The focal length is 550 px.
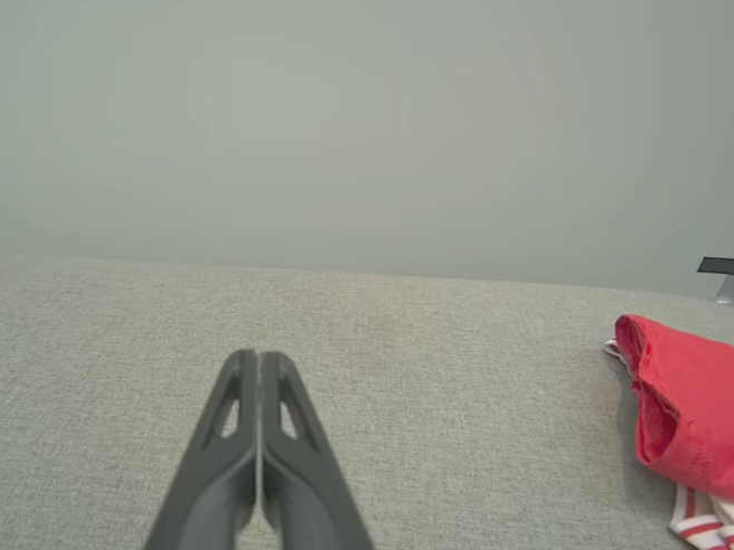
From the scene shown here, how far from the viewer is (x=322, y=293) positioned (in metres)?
0.439

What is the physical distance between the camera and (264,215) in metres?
0.691

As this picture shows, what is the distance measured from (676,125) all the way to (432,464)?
53.0cm

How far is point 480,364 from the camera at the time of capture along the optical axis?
36.9cm

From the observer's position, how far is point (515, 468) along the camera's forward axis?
292mm

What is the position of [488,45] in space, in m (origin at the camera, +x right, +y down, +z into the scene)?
(0.117, -0.230, 0.608)

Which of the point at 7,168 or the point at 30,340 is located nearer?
the point at 30,340

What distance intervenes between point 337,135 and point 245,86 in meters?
0.117

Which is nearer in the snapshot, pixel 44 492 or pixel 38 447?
pixel 44 492

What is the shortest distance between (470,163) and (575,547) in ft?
1.571

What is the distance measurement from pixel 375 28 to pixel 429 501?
48.7cm

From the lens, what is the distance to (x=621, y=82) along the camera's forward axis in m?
0.634

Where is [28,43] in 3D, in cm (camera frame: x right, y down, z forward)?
(-38.0, -26.9, 57.4)

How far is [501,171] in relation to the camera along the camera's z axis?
67.7 cm

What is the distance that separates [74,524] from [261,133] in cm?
50.5

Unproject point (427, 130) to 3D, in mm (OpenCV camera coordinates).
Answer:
(63, -158, 649)

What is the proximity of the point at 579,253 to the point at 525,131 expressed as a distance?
6.76 inches

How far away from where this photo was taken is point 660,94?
642 millimetres

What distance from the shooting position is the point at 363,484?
0.266 meters

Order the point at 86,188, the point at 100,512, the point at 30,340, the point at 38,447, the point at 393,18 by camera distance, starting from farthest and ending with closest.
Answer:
the point at 86,188 → the point at 393,18 → the point at 30,340 → the point at 38,447 → the point at 100,512

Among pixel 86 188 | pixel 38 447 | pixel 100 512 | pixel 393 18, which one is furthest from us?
pixel 86 188

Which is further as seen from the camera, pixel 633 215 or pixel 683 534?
pixel 633 215

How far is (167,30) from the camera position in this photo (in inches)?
22.79
